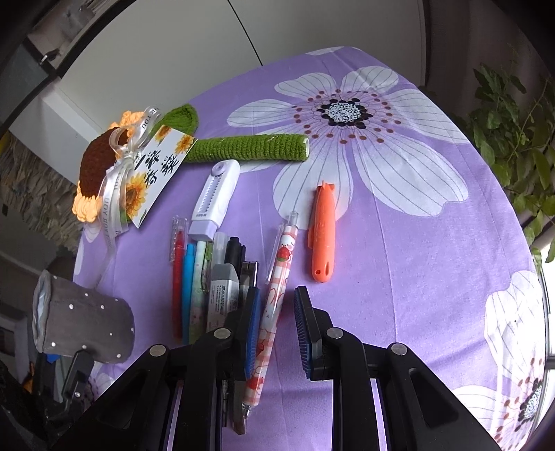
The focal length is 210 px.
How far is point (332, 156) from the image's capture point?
158mm

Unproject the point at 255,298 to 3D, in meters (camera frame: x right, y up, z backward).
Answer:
(-0.010, -0.031, -0.105)

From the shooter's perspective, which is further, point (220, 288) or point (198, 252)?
point (198, 252)

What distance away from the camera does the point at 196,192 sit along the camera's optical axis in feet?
0.637

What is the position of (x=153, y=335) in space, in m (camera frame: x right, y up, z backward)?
(-0.106, -0.085, -0.149)

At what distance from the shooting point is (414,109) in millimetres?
150

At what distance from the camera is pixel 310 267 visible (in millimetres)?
131

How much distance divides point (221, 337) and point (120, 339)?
15.0 centimetres

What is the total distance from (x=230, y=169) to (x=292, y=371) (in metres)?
0.156

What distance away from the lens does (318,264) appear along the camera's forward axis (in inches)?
4.67

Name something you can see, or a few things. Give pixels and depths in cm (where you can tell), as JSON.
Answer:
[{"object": "plant", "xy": [513, 115]}, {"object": "holder", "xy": [83, 319]}, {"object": "green stem", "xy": [250, 147], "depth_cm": 16.6}, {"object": "gift card", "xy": [156, 173], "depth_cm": 19.2}, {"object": "white correction tape", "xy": [215, 198], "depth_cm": 15.7}, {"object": "pink checked pen", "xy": [278, 271], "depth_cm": 12.7}]

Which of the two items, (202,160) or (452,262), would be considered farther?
(202,160)

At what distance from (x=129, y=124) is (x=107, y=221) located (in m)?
0.183

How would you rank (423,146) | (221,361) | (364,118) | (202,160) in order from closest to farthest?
(221,361), (423,146), (364,118), (202,160)

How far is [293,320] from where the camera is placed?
0.121m

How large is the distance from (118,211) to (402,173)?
27.0cm

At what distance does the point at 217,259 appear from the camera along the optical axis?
145mm

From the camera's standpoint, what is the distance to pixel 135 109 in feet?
1.440
